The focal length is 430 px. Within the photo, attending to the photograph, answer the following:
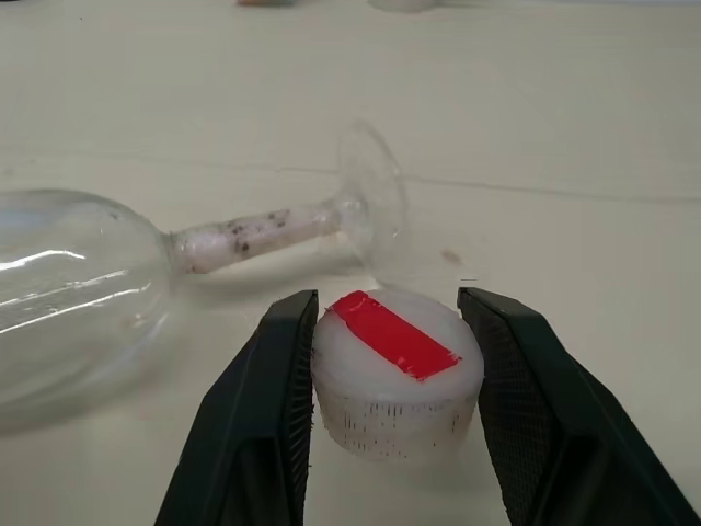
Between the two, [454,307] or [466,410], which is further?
[454,307]

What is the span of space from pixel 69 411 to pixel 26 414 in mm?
14

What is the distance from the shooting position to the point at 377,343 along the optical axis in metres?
0.081

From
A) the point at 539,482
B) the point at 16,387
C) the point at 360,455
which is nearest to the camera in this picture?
the point at 539,482

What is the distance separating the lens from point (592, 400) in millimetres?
63

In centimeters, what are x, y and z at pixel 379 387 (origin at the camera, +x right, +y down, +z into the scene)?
(0.6, 2.2, 7.5)

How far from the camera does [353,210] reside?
0.604 ft

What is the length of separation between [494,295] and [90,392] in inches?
5.45

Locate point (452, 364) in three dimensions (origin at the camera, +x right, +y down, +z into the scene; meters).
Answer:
(0.019, 0.018, 0.078)

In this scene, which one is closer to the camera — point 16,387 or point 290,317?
point 290,317

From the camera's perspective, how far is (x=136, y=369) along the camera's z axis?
153mm

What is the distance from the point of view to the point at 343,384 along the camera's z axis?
0.255 feet

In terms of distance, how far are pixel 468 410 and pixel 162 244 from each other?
130 millimetres

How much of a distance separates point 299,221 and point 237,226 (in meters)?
0.025

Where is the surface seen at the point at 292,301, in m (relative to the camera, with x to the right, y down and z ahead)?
(-0.011, 0.008, 0.090)

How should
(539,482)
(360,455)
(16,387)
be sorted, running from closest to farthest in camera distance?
1. (539,482)
2. (360,455)
3. (16,387)

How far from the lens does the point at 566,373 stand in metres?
0.066

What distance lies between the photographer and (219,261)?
160mm

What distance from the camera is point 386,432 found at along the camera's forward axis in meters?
0.077

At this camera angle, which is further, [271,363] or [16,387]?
[16,387]

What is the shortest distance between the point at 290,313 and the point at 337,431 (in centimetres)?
2.5

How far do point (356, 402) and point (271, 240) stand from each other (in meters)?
0.103

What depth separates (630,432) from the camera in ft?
0.204
